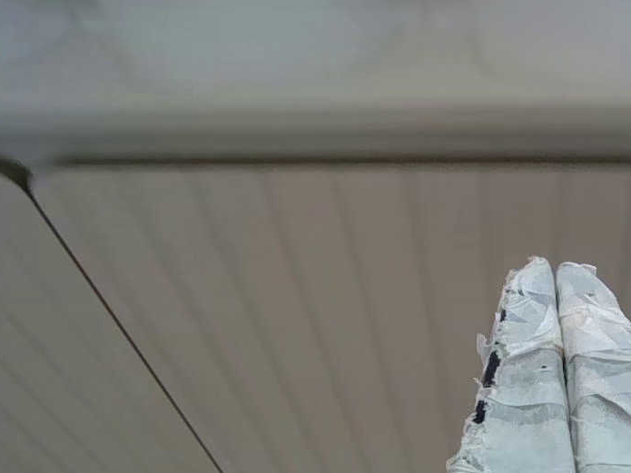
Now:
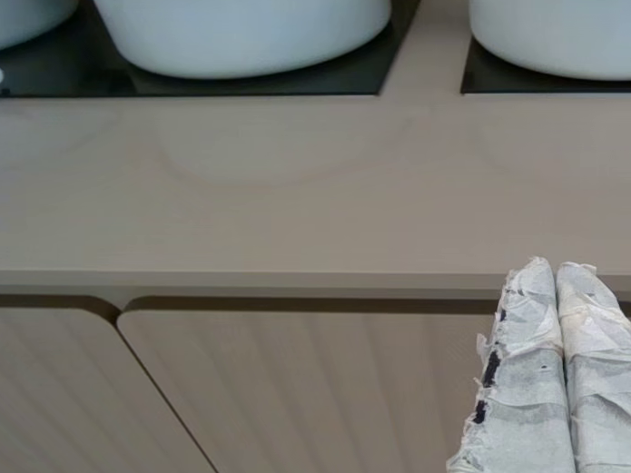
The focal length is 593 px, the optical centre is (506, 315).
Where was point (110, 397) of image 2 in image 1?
[37, 298]
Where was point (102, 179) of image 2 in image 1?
[24, 36]
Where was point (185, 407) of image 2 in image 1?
[126, 310]
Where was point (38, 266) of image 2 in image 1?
out of view
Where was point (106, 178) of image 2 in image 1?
[29, 35]
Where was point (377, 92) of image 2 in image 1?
out of view
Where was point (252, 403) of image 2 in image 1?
[204, 303]
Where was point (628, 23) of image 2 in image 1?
out of view
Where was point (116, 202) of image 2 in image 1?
[37, 54]
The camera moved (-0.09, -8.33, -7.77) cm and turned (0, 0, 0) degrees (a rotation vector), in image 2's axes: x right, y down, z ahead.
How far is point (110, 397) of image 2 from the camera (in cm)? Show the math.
Same point in image 1: (37, 298)
Lens distortion: small
Without the rotation = (37, 298) rotated by (0, 0, 0) degrees = (37, 298)
Parallax in y = 298 − 397 = -99 px
Pixels from centre = 298 − 315 = -17 px
Depth = (focal length × move down − pixels from centre × move ahead) / parallax = (593 × (-8.33) − (-17) × (-7.77)) / (-99) = (-4939.69 − 132.09) / (-99) = -5071.78 / (-99) = 51.2 cm
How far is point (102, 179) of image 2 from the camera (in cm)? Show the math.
Same point in image 1: (24, 36)
Lens distortion: small
Without the rotation = (24, 36) rotated by (0, 0, 0) degrees = (24, 36)
Parallax in y = 36 − 179 = -143 px
Pixels from centre = 36 − 315 = -279 px
Depth = (focal length × move down − pixels from centre × move ahead) / parallax = (593 × (-8.33) − (-279) × (-7.77)) / (-143) = (-4939.69 − 2167.83) / (-143) = -7107.52 / (-143) = 49.7 cm
